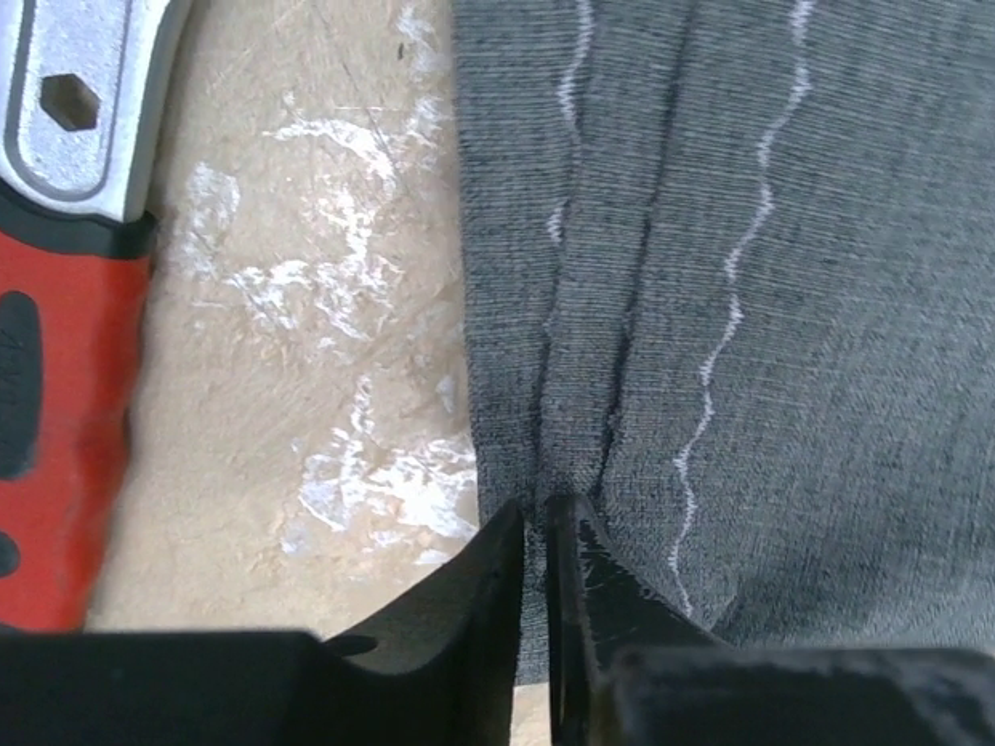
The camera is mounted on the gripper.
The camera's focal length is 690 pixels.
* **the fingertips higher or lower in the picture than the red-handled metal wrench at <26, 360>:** lower
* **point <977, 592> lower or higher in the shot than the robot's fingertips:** lower
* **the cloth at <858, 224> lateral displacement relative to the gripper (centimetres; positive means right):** 6.3
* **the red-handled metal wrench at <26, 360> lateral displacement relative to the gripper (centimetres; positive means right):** -9.5
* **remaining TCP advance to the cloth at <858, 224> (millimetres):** 36
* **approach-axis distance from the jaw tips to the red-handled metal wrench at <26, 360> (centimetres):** 0.7
